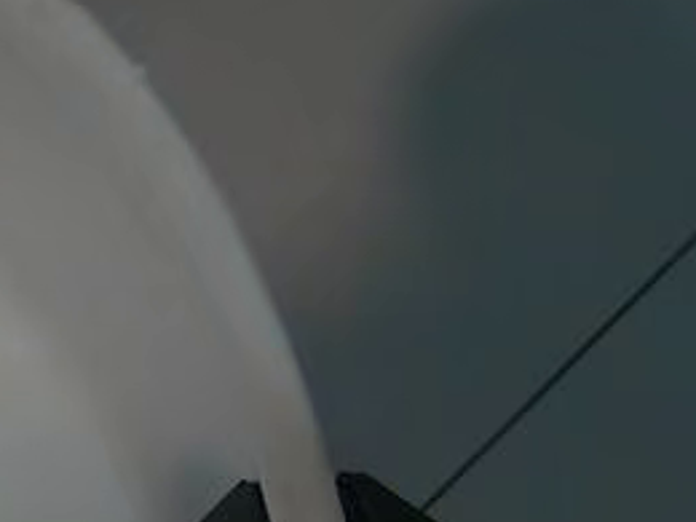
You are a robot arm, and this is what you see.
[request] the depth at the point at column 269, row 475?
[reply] 7.8cm
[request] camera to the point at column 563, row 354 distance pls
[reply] 66.4cm
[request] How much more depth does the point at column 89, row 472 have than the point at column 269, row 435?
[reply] 3.6cm
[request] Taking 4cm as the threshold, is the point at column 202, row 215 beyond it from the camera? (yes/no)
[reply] yes
